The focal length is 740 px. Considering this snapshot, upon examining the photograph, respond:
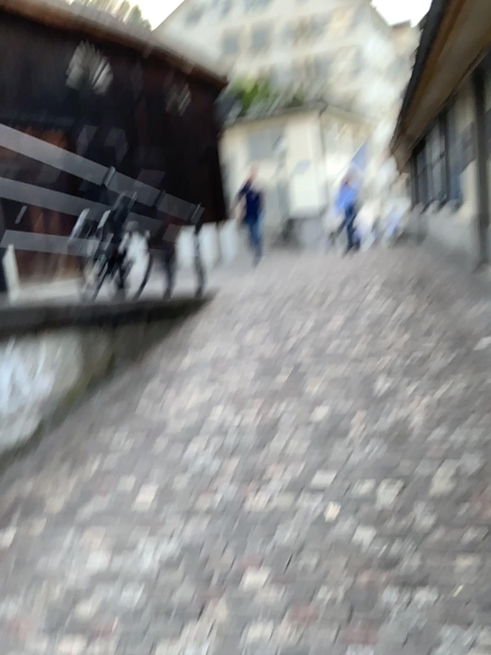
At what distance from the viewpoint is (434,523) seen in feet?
9.49

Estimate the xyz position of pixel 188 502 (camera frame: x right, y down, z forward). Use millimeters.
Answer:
(-261, 798, 3335)

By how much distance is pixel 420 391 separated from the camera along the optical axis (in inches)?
179

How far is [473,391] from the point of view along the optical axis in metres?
4.42

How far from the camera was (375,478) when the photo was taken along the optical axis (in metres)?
3.39

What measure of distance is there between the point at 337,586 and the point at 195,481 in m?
1.20

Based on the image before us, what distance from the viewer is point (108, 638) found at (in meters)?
2.34

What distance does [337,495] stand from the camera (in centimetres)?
325

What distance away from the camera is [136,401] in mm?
4892

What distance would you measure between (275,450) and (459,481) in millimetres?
1004

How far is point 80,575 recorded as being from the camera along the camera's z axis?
109 inches

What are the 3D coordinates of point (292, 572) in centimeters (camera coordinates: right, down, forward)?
(17, 88, 264)

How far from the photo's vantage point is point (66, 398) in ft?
15.8

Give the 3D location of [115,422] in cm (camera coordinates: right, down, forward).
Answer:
(-81, 59, 456)
